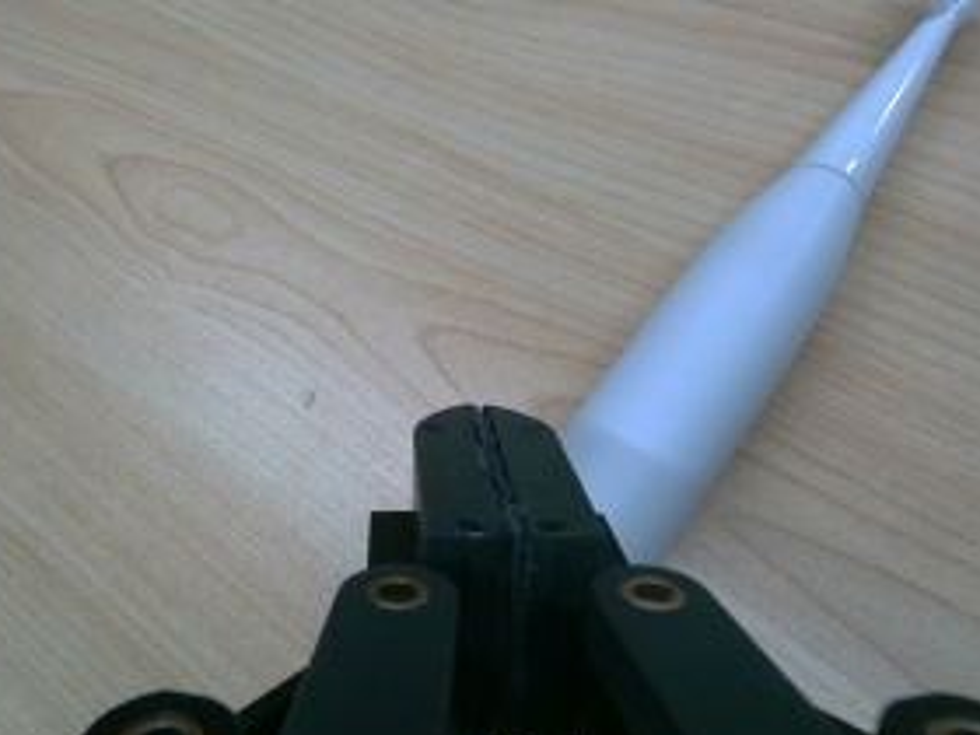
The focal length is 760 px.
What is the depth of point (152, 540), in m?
0.14
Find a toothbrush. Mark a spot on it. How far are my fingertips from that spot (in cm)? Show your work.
Where the fingertips would meet: at (471, 478), depth ≈ 11.2 cm
Toothbrush: at (652, 435), depth ≈ 11.1 cm
Ahead = object depth − fingertip depth = 11.1 − 11.2 = -0.1 cm
Right of the fingertips ≈ 2.6 cm
Down from the fingertips ≈ -0.6 cm
Straight-line distance = √(ahead² + right² + down²) = √((-0.1)² + 2.6² + (-0.6)²) = 2.7 cm
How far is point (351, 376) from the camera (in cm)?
15.4
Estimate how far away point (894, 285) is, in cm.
14.7
